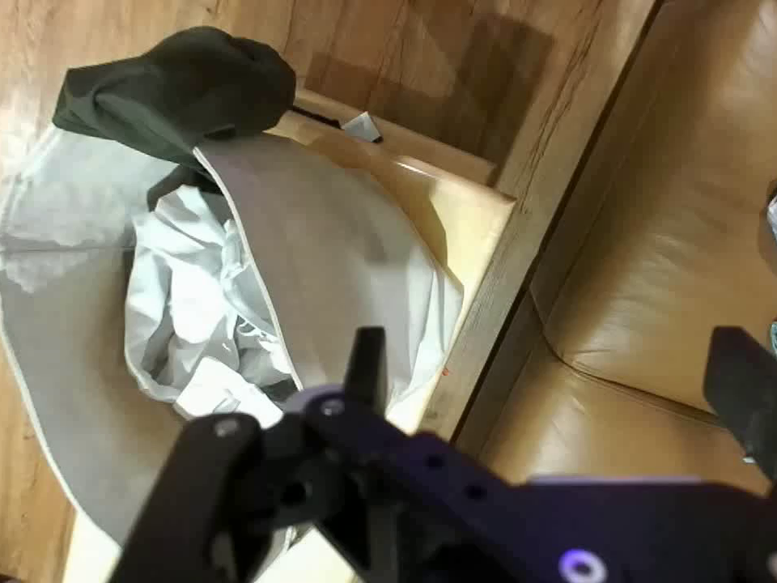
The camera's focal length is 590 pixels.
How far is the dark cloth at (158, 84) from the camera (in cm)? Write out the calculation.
Real size ≈ 18.1 cm
Opposite edges: (93, 64), (279, 122)
Apparent size = √((279 - 93)² + (122 - 64)²) = 195 px
Distance = focal length · real size / apparent size = 590 · 18.1 / 195 = 54.8 cm
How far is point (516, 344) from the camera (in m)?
1.20
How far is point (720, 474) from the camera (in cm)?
99.7
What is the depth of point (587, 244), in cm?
99.5
